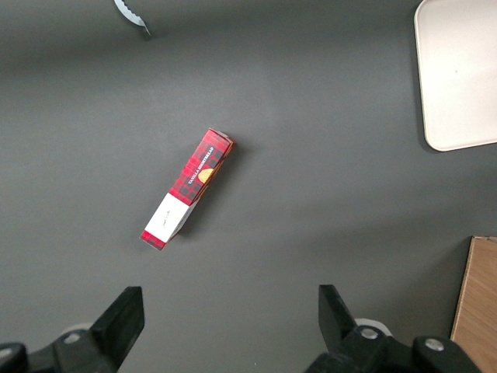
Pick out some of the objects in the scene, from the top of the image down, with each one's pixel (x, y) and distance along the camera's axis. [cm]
1. beige tray: [457, 40]; 50.9 cm
2. red and white box: [210, 155]; 46.3 cm

